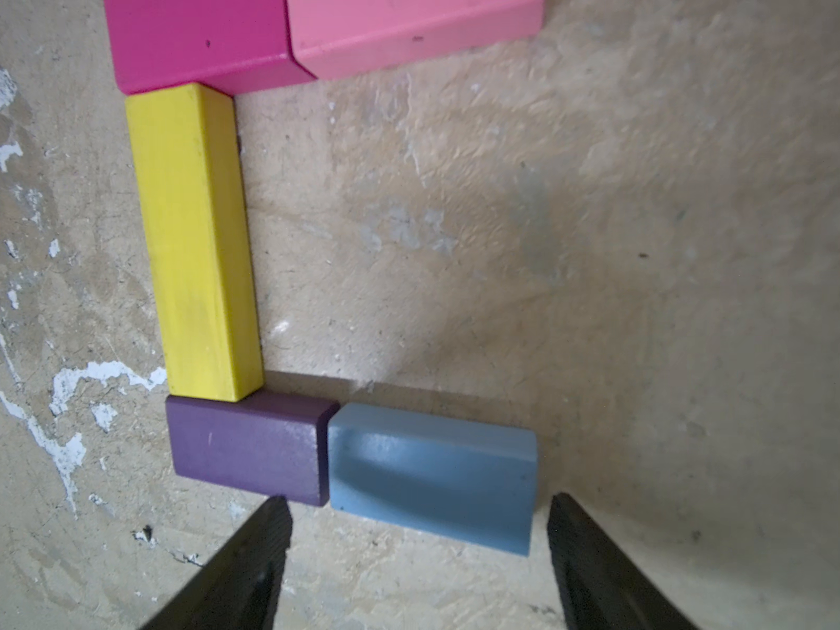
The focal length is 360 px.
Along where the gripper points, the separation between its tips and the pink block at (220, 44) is 5.0 centimetres.
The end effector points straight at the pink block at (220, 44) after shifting 5.3 centimetres to the left and 10.5 centimetres up.
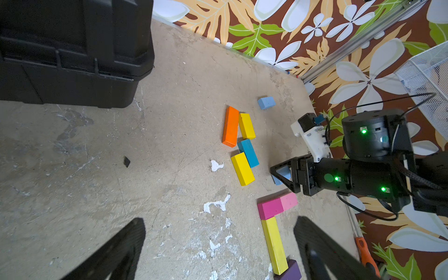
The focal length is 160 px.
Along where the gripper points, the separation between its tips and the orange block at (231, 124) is 26.2 centimetres.
